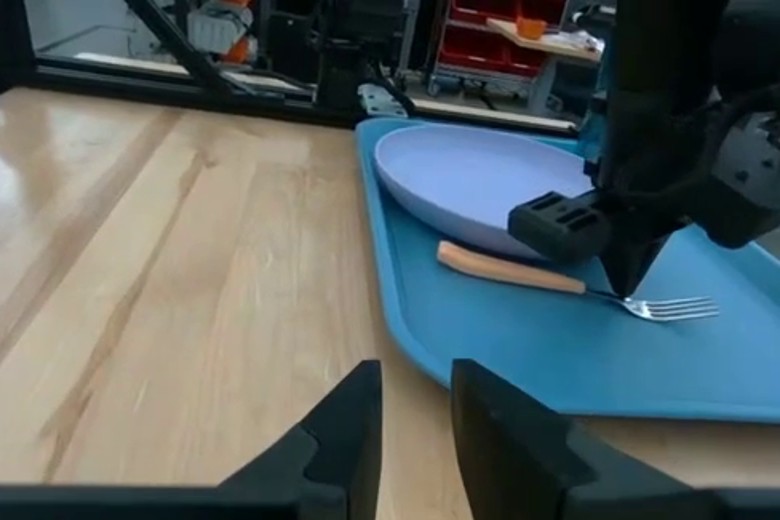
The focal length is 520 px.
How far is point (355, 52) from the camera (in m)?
0.576
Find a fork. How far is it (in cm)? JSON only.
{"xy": [483, 266], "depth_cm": 36.2}
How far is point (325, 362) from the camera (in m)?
0.277
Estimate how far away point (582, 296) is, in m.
0.370
